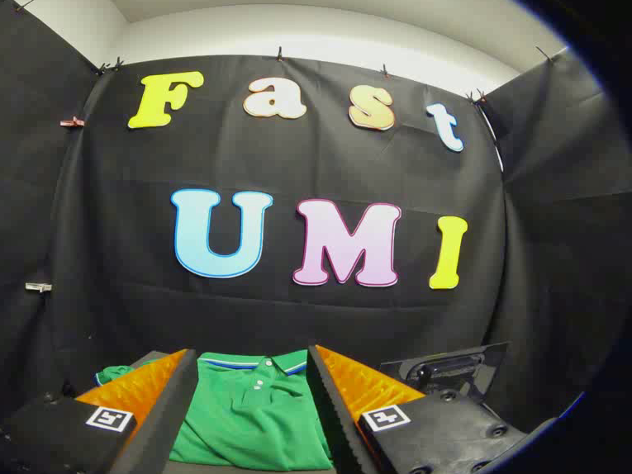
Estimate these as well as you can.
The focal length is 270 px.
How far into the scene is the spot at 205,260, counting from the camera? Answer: Estimated at 79.8 centimetres.
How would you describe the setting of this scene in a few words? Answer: An indoor area enclosed by black fabric
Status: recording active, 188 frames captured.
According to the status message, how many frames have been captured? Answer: The status message reports that 188 frames have been captured.
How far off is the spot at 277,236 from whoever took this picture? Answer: Looks like 85.6 centimetres.
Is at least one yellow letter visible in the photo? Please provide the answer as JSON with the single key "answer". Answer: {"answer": "yes"}
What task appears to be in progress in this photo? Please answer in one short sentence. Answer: The gripper appears to be about to handle or fold a green collared shirt.
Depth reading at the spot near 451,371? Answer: Somewhere near 40.7 centimetres.
